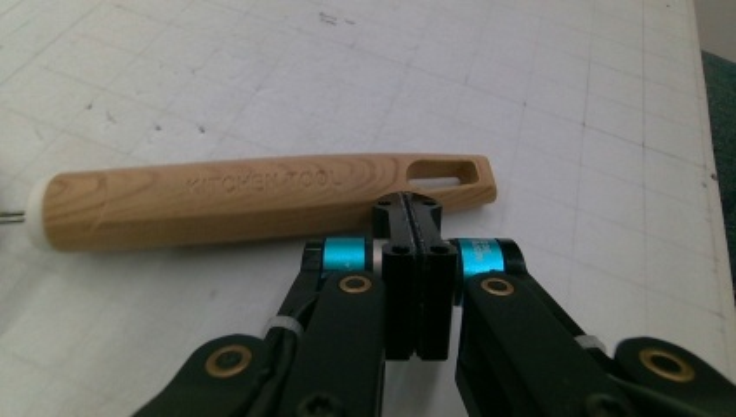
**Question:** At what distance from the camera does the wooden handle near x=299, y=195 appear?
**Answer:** I'd say 3.9 inches.

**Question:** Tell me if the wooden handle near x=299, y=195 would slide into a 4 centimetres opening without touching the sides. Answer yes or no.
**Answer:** Yes

